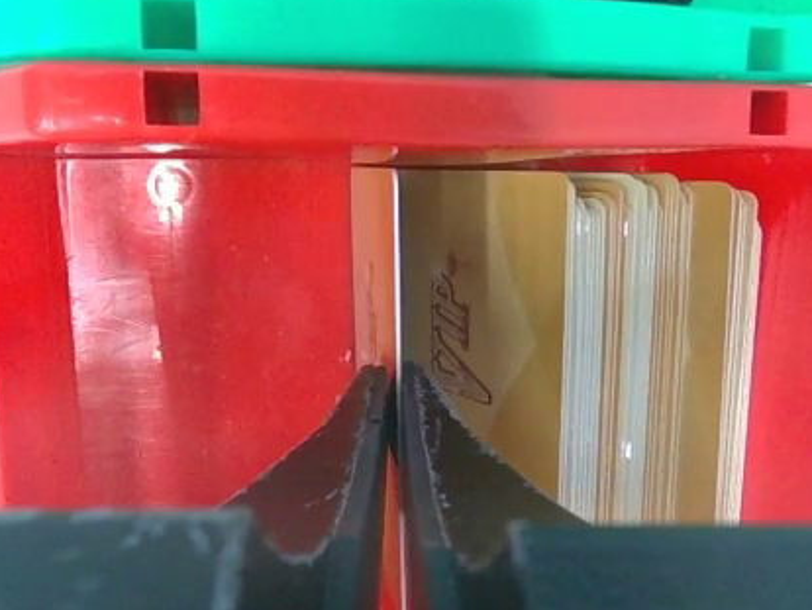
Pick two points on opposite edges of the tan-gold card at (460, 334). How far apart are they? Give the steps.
Physical size ≈ 3.5 cm
Endpoints: (403, 334), (563, 334)
Size in the image = 563 - 403 = 160 px
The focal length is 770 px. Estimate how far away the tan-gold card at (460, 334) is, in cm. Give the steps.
Depth = focal length * physical size / size in the image = 770 * 3.5 / 160 = 16.8 cm
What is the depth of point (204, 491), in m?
0.18
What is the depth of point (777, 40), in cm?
11.9
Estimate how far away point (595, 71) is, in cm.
11.2
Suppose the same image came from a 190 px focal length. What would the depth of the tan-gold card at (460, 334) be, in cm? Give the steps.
Depth = focal length * physical size / size in the image = 190 * 3.5 / 160 = 4.2 cm
